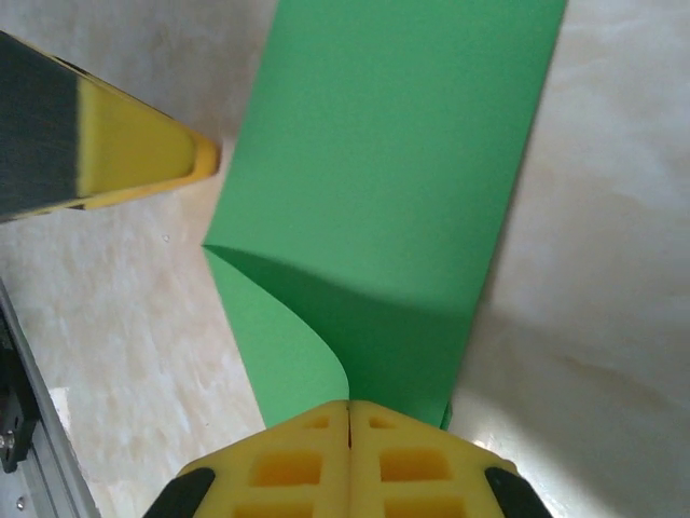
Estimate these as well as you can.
Give the 3D distance separating pixel (10, 367) and pixel (109, 344).
A. 18 cm B. 31 cm
Answer: A. 18 cm
Estimate the distance that separates pixel (528, 339) and pixel (132, 37).
A. 47 cm B. 16 cm C. 27 cm D. 9 cm
Answer: C. 27 cm
Estimate depth: pixel (10, 367).
A. 58 cm B. 21 cm C. 35 cm
Answer: C. 35 cm
Which sits closer to the camera, pixel (109, 344) or pixel (594, 172), in this frame?
A. pixel (109, 344) B. pixel (594, 172)
Answer: B. pixel (594, 172)
How long would a straight line from pixel (594, 172) to pixel (162, 447) be?
A. 12 cm B. 22 cm
Answer: B. 22 cm
Camera-to-pixel (528, 339) range?
A. 5 cm B. 2 cm C. 1 cm D. 11 cm
Answer: D. 11 cm
how far away is pixel (162, 447) from the camera in this shot
A. 21 cm B. 10 cm C. 46 cm
Answer: A. 21 cm
So how far away from us is pixel (132, 37) in this picture?
A. 25 cm B. 12 cm C. 3 cm D. 6 cm
Answer: A. 25 cm
